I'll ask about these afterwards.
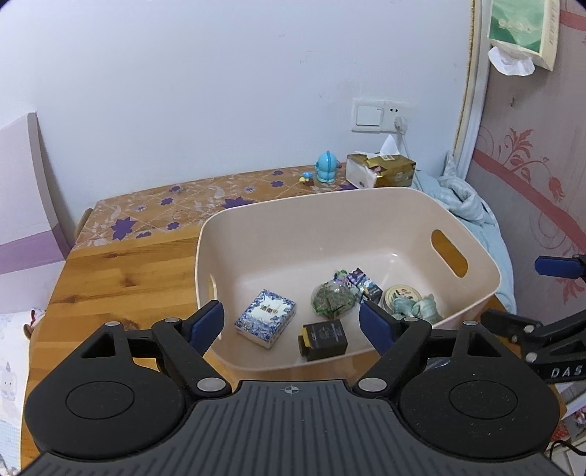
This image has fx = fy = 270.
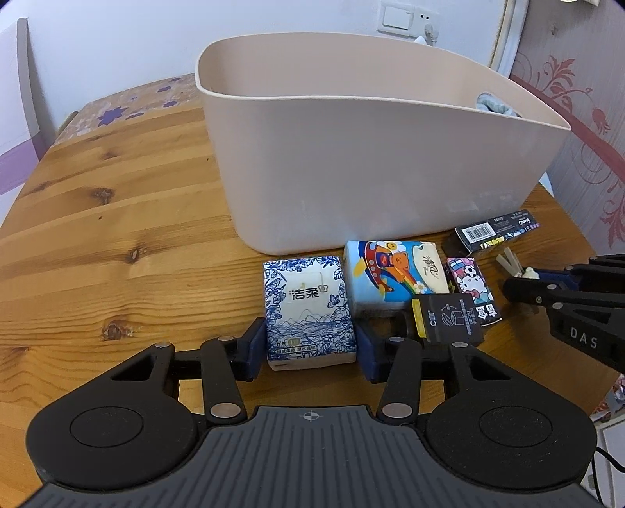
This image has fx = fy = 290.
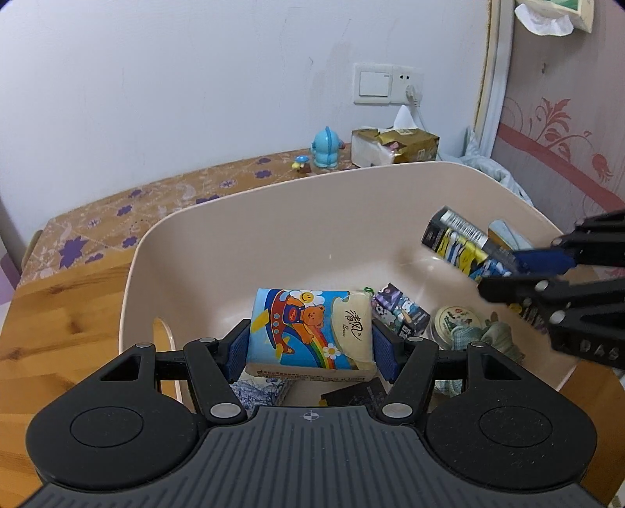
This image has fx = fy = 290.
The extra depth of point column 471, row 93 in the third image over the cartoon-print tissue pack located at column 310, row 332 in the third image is 46.1 cm.
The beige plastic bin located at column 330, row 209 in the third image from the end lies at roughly 35.0 cm from the camera.
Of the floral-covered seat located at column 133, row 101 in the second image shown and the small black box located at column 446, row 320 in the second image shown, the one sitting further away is the floral-covered seat.
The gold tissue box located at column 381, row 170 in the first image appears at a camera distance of 53.3 cm.
